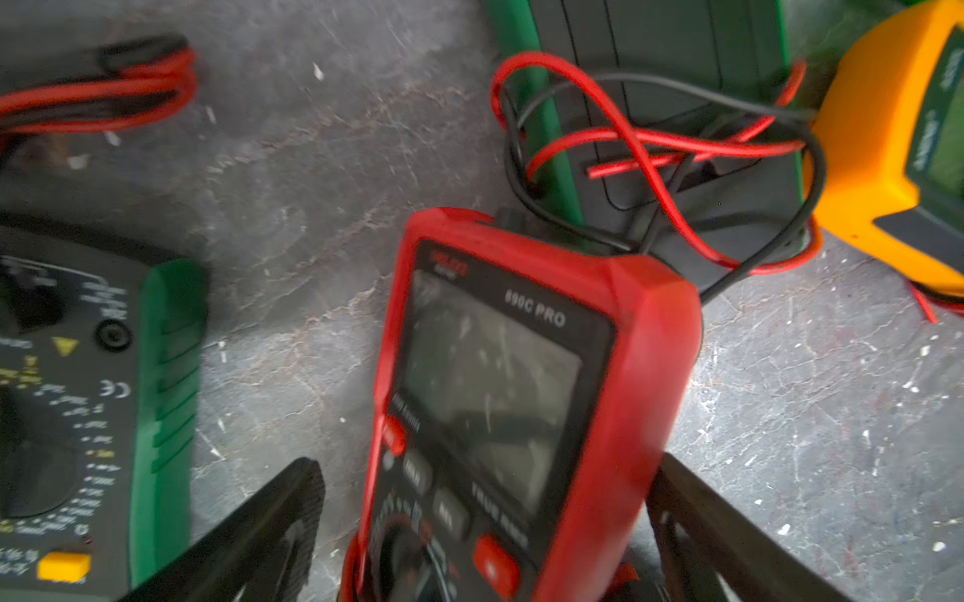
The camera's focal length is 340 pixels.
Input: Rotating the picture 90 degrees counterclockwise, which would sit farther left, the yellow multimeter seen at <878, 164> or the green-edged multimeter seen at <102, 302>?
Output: the yellow multimeter
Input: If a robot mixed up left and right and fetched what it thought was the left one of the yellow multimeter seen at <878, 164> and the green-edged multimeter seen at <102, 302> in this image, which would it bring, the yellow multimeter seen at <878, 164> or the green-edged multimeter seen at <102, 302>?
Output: the yellow multimeter
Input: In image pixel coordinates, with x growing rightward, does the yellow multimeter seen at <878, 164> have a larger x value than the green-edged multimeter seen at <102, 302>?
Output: yes
